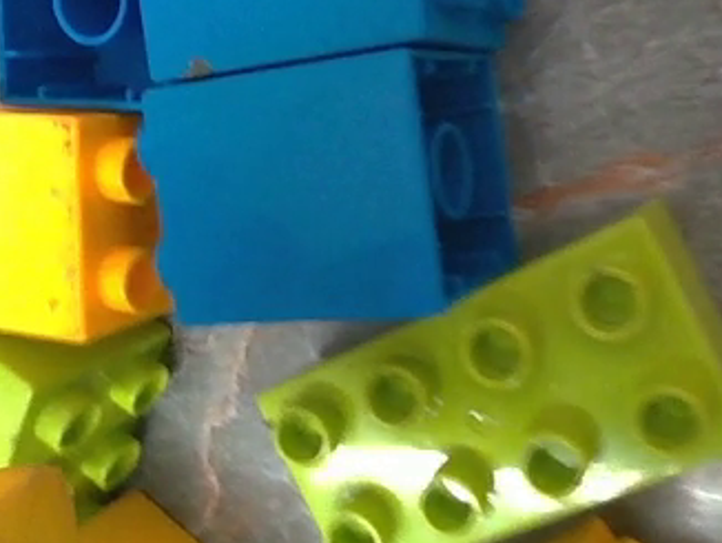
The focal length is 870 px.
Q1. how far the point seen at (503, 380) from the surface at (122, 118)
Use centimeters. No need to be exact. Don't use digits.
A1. six centimetres

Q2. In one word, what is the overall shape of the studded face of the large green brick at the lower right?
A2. Rectangular

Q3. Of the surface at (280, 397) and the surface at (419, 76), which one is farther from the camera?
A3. the surface at (280, 397)

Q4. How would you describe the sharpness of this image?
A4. Slightly soft and blurry

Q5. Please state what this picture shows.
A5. The picture shows a close-up of blue, green and yellow-orange toy building bricks lying on a grey, stone-like surface.

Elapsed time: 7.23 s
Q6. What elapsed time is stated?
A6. The stated elapsed time is 7.23 s.

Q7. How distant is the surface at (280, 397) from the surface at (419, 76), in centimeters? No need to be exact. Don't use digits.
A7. five centimetres

